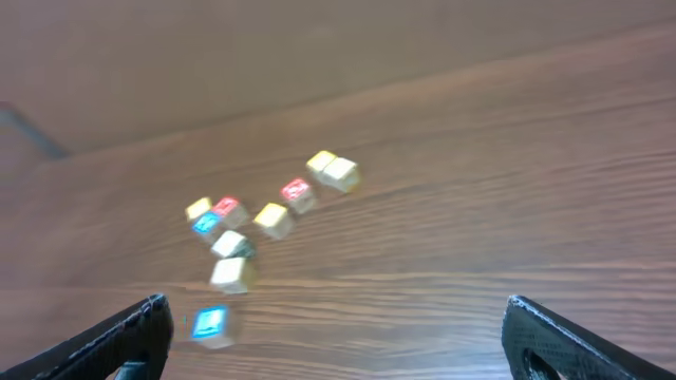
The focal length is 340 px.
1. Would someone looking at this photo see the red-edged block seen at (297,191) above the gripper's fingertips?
Yes.
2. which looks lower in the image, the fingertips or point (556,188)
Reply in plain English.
The fingertips are lower in the image.
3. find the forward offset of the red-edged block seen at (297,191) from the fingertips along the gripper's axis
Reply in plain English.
Looking down the gripper's axis, the fingertips are behind the red-edged block seen at (297,191) by 33.0 cm.
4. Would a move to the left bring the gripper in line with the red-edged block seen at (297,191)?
Yes
